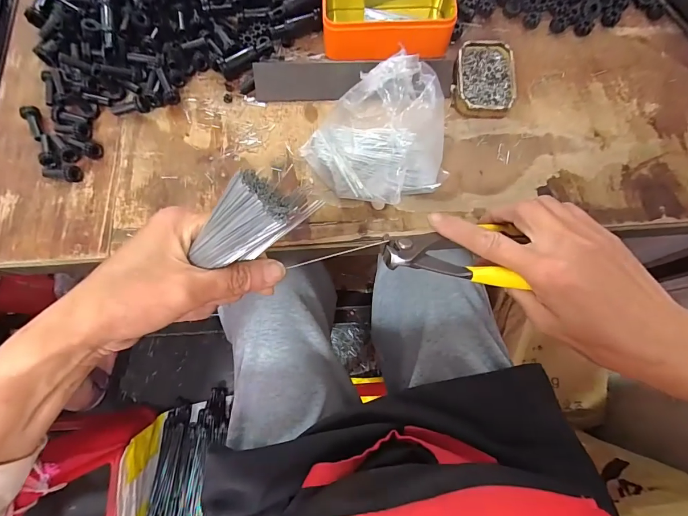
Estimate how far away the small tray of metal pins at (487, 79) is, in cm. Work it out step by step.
Opposite edges: (484, 40), (484, 118)
Physical size ≈ 8.6 cm
Apparent size = 118 - 40 = 78 px
Focal length ≈ 370 px
Distance = focal length × physical size / apparent size = 370 × 8.6 / 78 = 40.8 cm
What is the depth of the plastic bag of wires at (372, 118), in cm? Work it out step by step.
Opposite edges: (397, 53), (397, 204)
Physical size ≈ 14.6 cm
Apparent size = 204 - 53 = 151 px
Distance = focal length × physical size / apparent size = 370 × 14.6 / 151 = 35.8 cm
